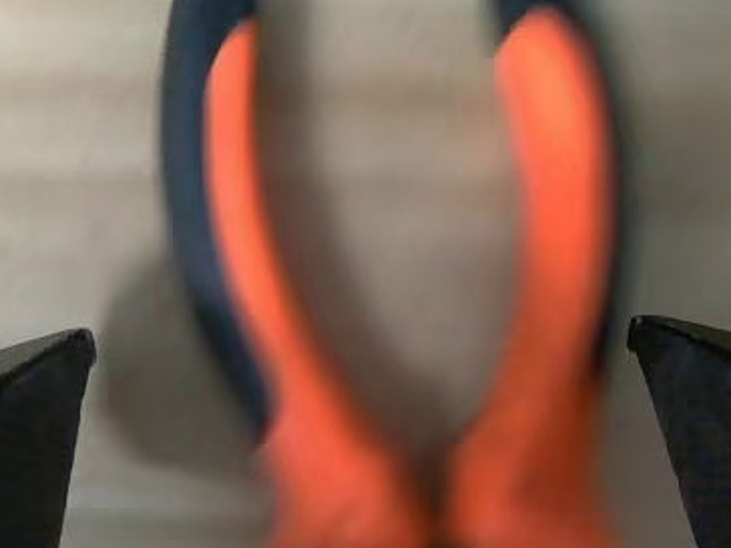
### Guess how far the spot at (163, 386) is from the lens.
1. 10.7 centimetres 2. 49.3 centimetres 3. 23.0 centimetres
1. 10.7 centimetres

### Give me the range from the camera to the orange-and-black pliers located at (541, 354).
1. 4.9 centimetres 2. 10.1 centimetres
2. 10.1 centimetres

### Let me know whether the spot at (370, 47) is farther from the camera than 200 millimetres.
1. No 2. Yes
1. No

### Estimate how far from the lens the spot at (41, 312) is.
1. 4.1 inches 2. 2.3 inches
1. 4.1 inches

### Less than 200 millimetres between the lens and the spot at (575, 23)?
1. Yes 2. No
1. Yes

